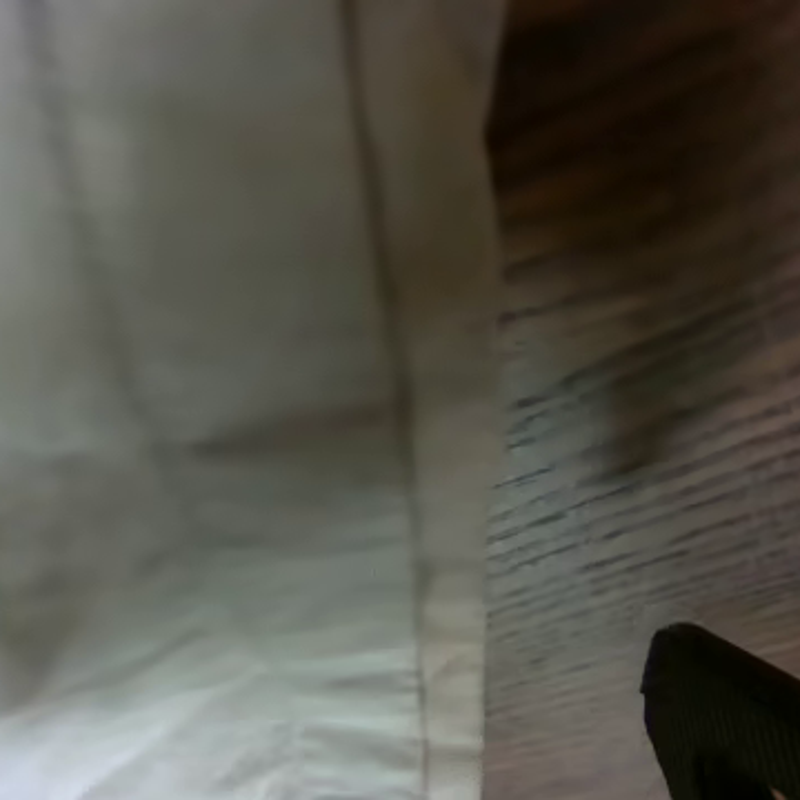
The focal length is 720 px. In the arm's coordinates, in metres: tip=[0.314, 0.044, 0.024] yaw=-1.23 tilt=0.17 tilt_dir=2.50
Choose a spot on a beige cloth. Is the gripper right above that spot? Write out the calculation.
Beige cloth: pixel (50, 256)
Where the gripper would land: (335, 501)
Gap right in the image ≈ -0.045 m
Gap up in the image ≈ 0.041 m
Image right, in the arm's axes = (cos(yaw), sin(yaw)) = (cos(-1.23), sin(-1.23)) = (0.334, -0.942)
Image up, in the arm's axes = (-sin(yaw), cos(yaw)) = (0.942, 0.334)
Move = gap right * image right + gap up * image up = -0.045 * (0.334, -0.942) + 0.041 * (0.942, 0.334) = (0.024, 0.056) m
Target = tip + move = (0.314, 0.044) + (0.024, 0.056) = (0.338, 0.100) m
Length of the move = sqrt(0.024^2 + 0.056^2) = 0.061 m
Lined up (within 0.02 m)? 0.061 >= 0.02, so no
